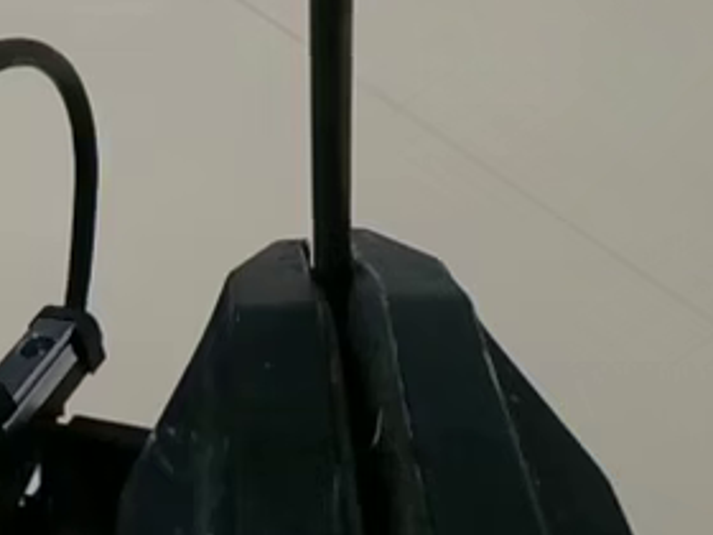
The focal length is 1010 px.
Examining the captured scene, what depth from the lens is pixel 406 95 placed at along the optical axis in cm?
49.5

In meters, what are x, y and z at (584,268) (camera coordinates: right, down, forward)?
(0.084, 0.000, 0.393)

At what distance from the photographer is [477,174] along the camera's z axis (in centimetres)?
44.2

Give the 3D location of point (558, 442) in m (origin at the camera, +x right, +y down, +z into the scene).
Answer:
(0.013, 0.012, 0.071)

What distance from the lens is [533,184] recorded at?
435mm

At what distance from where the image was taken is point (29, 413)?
15.9 centimetres

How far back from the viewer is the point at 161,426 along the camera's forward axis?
7.0cm

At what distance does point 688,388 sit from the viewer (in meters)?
0.346

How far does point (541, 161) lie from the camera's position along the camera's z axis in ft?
1.465

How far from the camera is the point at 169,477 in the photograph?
6.6cm

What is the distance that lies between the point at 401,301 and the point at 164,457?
0.022 metres

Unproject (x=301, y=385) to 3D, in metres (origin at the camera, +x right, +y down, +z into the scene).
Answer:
(-0.004, 0.008, 0.070)

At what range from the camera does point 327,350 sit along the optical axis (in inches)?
2.91
